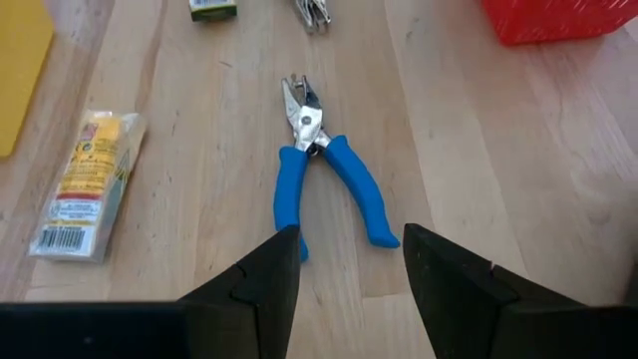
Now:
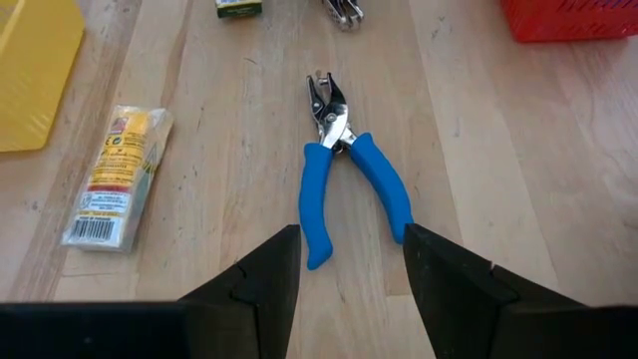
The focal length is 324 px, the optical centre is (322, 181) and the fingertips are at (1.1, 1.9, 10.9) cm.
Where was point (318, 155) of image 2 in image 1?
[293, 158]
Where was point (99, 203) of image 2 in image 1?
[68, 212]
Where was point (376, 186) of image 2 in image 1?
[351, 188]
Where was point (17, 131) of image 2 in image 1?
out of view
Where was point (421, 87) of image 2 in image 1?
[395, 89]
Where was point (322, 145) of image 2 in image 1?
[297, 148]
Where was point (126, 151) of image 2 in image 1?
[96, 157]
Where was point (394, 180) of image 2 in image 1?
[369, 182]
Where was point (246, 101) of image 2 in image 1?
[222, 105]
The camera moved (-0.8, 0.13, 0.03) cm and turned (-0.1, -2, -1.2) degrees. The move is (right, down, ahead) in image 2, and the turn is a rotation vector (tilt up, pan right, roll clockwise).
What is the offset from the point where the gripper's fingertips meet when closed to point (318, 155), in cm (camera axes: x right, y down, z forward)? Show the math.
In image 1: (293, 158)
Lens distortion: small
Corrected for the turn = (293, 158) rotated by (0.1, 2, 1.2) degrees = (305, 157)
Disparity in x = 305 - 318 = -13 px
Pixels from centre = 305 - 322 = -17 px
Depth = (focal length · move right - pixels from centre · move ahead) / disparity = (324 · (-0.8) - (-17) · 0.03) / (-13) = (-259.2 - (-0.51)) / (-13) = -258.69 / (-13) = 19.9 cm
Right of the camera = (x - centre x) · depth / focal length = (318 - 322) · 19.9 / 324 = -0.2 cm
Down from the camera = (y - centre y) · depth / focal length = (155 - 181) · 19.9 / 324 = -1.6 cm
From the fingertips = (right, down, depth) - fingertips = (-0.2, -1.6, 19.9) - (1.1, 1.9, 10.9) = (-1.3, -3.5, 9.0) cm
Would the fingertips close on that exact spot? no
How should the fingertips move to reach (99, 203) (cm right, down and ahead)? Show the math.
In image 1: (68, 212)
Lens distortion: small
Corrected for the turn = (68, 212) rotated by (0.1, 2, 1.2) degrees = (85, 206)
Disparity in x = 85 - 99 = -14 px
Pixels from centre = 85 - 322 = -237 px
Depth = (focal length · move right - pixels from centre · move ahead) / disparity = (324 · (-0.8) - (-237) · 0.03) / (-14) = (-259.2 - (-7.11)) / (-14) = -252.09 / (-14) = 18.0 cm
Right of the camera ≈ -12.6 cm
Down from the camera ≈ 1.3 cm
From the fingertips = (right, down, depth) - fingertips = (-12.6, 1.3, 18.0) - (1.1, 1.9, 10.9) = (-13.7, -0.6, 7.1) cm
Would the fingertips close on that exact spot? no
